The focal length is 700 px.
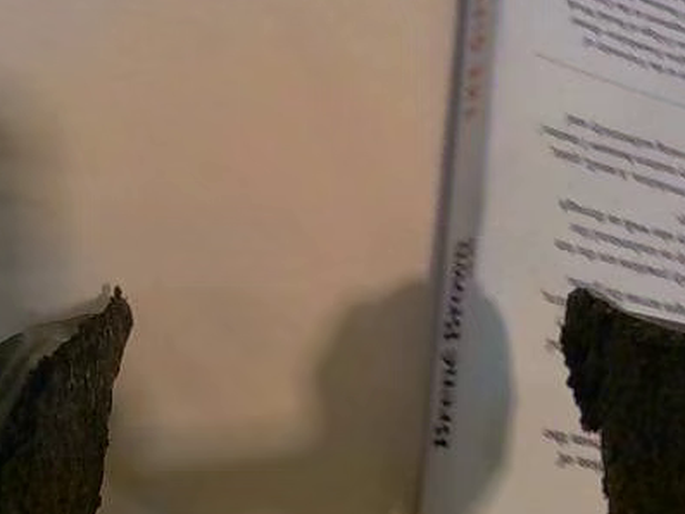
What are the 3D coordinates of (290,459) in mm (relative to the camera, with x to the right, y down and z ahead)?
(-8, 32, 109)

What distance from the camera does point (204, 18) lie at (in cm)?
11.9

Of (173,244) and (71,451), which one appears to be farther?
(173,244)

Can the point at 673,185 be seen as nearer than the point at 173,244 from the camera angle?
No

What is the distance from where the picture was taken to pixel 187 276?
10.8 cm

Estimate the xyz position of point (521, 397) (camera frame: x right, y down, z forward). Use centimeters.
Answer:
(3.1, 2.5, 12.3)

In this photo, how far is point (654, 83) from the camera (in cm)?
15.4

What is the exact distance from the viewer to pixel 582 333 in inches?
4.24

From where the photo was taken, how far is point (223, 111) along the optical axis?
0.382ft

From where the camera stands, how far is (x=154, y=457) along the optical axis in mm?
101

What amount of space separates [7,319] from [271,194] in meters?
0.047

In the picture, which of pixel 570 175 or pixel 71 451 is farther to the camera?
pixel 570 175

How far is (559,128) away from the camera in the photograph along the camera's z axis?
0.141 metres

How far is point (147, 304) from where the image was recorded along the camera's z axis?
4.09 inches

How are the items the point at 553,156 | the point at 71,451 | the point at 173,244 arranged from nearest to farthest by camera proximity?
the point at 71,451
the point at 173,244
the point at 553,156

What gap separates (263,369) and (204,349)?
1.0 cm

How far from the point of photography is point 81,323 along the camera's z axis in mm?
89

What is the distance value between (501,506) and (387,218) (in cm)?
5.2

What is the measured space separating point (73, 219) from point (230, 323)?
0.029 metres

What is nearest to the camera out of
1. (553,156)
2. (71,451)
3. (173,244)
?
(71,451)

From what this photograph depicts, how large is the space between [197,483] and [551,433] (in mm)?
62

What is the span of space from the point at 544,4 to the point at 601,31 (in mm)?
14

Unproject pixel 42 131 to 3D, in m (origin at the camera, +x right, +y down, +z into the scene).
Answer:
(-0.046, -0.019, 0.102)
